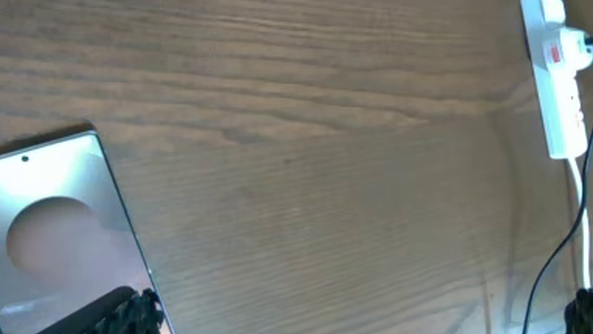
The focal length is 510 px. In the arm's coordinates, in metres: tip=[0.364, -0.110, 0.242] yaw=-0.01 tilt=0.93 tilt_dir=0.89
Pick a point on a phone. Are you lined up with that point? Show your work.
Phone: pixel (33, 199)
Where the gripper would land if lowered straight down: (78, 271)
Error right in the picture ~ -0.027 m
Error up in the picture ~ 0.038 m
Picture right, in the arm's axes = (cos(yaw), sin(yaw)) = (cos(-0.01), sin(-0.01)) = (1.000, -0.010)
Picture up, in the arm's axes = (-sin(yaw), cos(yaw)) = (0.010, 1.000)
Move = error right * picture right + error up * picture up = -0.027 * (1.000, -0.010) + 0.038 * (0.010, 1.000) = (-0.027, 0.038) m
New position = tip + move = (0.364, -0.110) + (-0.027, 0.038) = (0.337, -0.072) m
Distance to move = sqrt((-0.027)**2 + 0.038**2) = 0.047 m
Lined up (within 0.02 m)? 0.047 >= 0.02, so no
